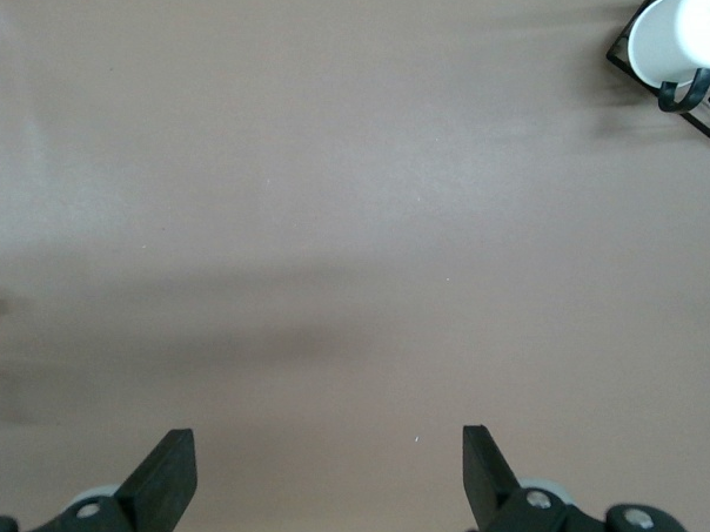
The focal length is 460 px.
<question>From the camera, how far is the surface at 584,344?</question>
<answer>59.9 cm.</answer>
<question>More than 40 cm between the camera and the surface at 84,396?</question>
<answer>Yes.</answer>
<question>Guess how far the surface at 527,276 is from the lens.</question>
<answer>59.1 cm.</answer>
<question>Is the surface at 107,416 more than 29 cm from where the picture was taken?</question>
<answer>Yes.</answer>
<question>How far is the surface at 527,276 located from the surface at 84,396?</question>
<answer>62.8 cm.</answer>
<question>How long would a straight line from the surface at 107,416 to the surface at 0,464 be?</question>
<answer>17.4 cm.</answer>
